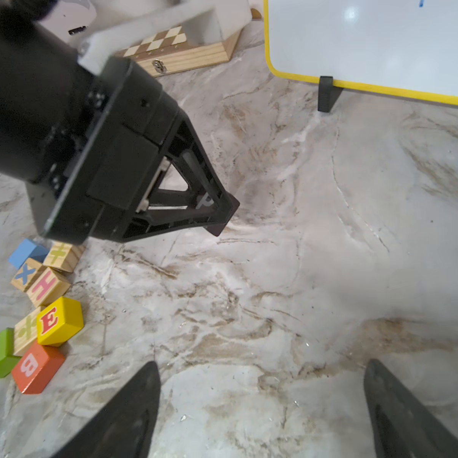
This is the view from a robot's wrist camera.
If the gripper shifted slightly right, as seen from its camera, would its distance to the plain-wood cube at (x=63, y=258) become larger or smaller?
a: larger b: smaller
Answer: a
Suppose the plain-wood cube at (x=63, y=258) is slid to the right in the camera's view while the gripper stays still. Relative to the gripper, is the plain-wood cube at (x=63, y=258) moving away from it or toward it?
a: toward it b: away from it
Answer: a
